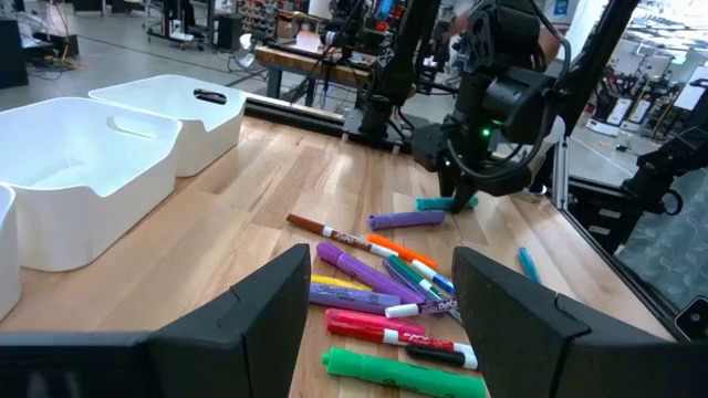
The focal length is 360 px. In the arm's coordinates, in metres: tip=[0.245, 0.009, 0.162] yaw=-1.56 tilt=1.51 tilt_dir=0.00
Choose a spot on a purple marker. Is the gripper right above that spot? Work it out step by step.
Purple marker: at (355, 269)
Spot straight below the gripper: below the image
Offset right in the image ≈ 0.018 m
Offset up in the image ≈ 0.208 m
Image right, in the arm's axes = (cos(yaw), sin(yaw)) = (cos(-1.56), sin(-1.56)) = (0.011, -1.000)
Image up, in the arm's axes = (-sin(yaw), cos(yaw)) = (1.000, 0.011)
Move = offset right × image right + offset up × image up = 0.018 × (0.011, -1.000) + 0.208 × (1.000, 0.011) = (0.208, -0.016) m
Goal = tip + move = (0.245, 0.009) + (0.208, -0.016) = (0.453, -0.007) m
Length of the move = √(0.208² + (-0.016)²) = 0.209 m
Lined up (within 0.02 m)? 0.209 ≥ 0.02, so no
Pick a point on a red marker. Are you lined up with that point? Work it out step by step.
Red marker: at (370, 333)
Spot straight below the gripper: below the image
Offset right in the image ≈ 0.032 m
Offset up in the image ≈ 0.130 m
Image right, in the arm's axes = (cos(yaw), sin(yaw)) = (cos(-1.56), sin(-1.56)) = (0.011, -1.000)
Image up, in the arm's axes = (-sin(yaw), cos(yaw)) = (1.000, 0.011)
Move = offset right × image right + offset up × image up = 0.032 × (0.011, -1.000) + 0.130 × (1.000, 0.011) = (0.130, -0.031) m
Goal = tip + move = (0.245, 0.009) + (0.130, -0.031) = (0.375, -0.022) m
Length of the move = √(0.130² + (-0.031)²) = 0.134 m
Lined up (within 0.02 m)? 0.134 ≥ 0.02, so no
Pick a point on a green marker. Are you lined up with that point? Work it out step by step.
Green marker: at (426, 380)
Spot straight below the gripper: below the image
Offset right in the image ≈ 0.072 m
Offset up in the image ≈ 0.089 m
Image right, in the arm's axes = (cos(yaw), sin(yaw)) = (cos(-1.56), sin(-1.56)) = (0.011, -1.000)
Image up, in the arm's axes = (-sin(yaw), cos(yaw)) = (1.000, 0.011)
Move = offset right × image right + offset up × image up = 0.072 × (0.011, -1.000) + 0.089 × (1.000, 0.011) = (0.090, -0.071) m
Goal = tip + move = (0.245, 0.009) + (0.090, -0.071) = (0.335, -0.062) m
Length of the move = √(0.090² + (-0.071)²) = 0.115 m
Lined up (within 0.02 m)? 0.115 ≥ 0.02, so no
